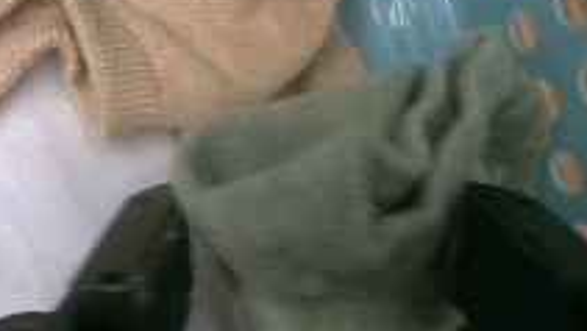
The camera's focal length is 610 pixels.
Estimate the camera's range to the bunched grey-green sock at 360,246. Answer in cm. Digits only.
8.1

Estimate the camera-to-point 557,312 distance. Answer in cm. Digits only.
6.9

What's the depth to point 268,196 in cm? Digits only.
7.0

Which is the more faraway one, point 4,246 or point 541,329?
point 4,246

